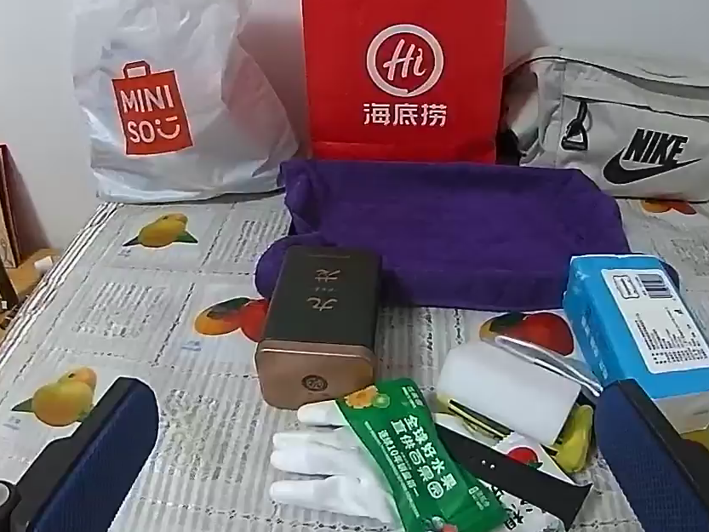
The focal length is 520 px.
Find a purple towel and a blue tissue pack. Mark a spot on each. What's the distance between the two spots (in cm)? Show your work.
Purple towel: at (460, 236), depth: about 54.6 cm
Blue tissue pack: at (634, 328), depth: about 35.2 cm
Difference in the image plane: about 12.4 cm
Depth difference = 54.6 - 35.2 = 19.4 cm
Total distance = sqrt(difference in the image plane^2 + depth difference^2) = sqrt(12.4^2 + 19.4^2) = 23.0 cm
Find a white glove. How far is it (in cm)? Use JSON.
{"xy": [351, 485], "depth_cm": 28.5}
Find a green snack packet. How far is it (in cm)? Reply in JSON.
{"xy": [445, 508], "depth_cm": 26.7}
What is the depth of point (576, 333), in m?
0.417
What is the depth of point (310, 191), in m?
0.569
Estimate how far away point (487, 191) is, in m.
0.614
